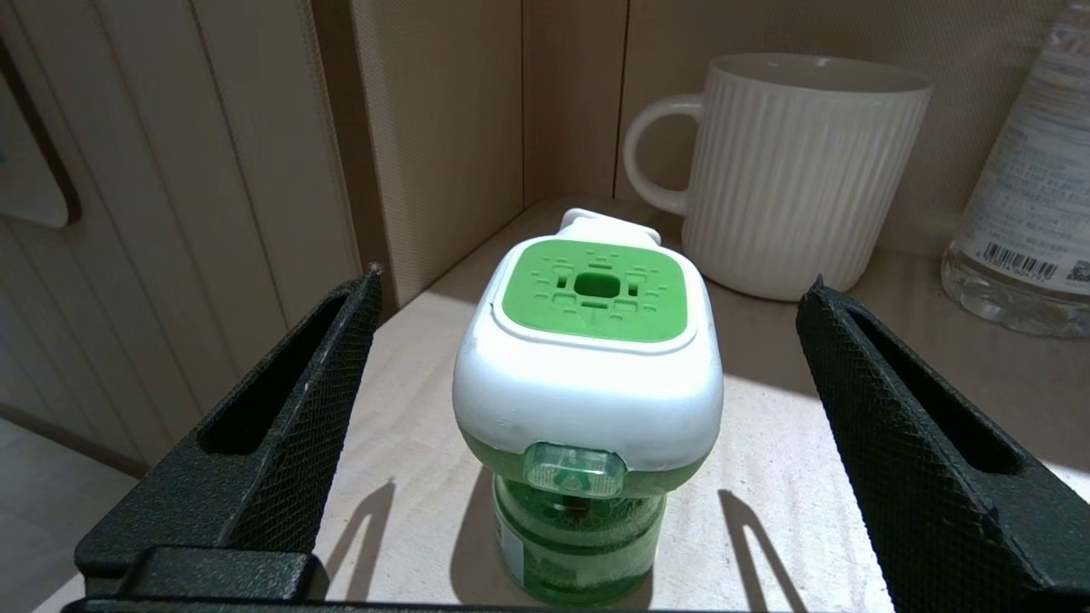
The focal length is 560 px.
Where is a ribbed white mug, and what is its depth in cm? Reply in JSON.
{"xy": [807, 117], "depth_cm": 21.5}
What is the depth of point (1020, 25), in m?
0.242
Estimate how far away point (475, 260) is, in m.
0.289
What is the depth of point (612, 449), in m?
0.090
